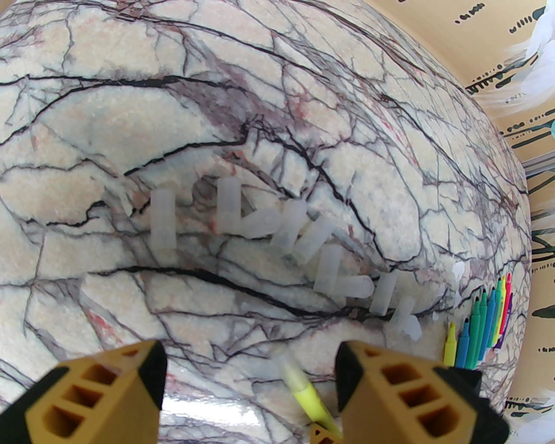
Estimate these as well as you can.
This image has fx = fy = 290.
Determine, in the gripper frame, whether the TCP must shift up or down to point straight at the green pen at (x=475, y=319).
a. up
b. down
b.

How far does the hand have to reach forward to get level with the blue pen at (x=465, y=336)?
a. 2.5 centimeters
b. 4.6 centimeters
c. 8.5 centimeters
c.

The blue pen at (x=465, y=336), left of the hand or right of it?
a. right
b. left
a.

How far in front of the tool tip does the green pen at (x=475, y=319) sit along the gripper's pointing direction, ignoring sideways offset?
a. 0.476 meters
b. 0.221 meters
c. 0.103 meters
c.

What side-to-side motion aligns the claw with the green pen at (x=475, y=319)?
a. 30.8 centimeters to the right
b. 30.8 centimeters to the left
a.

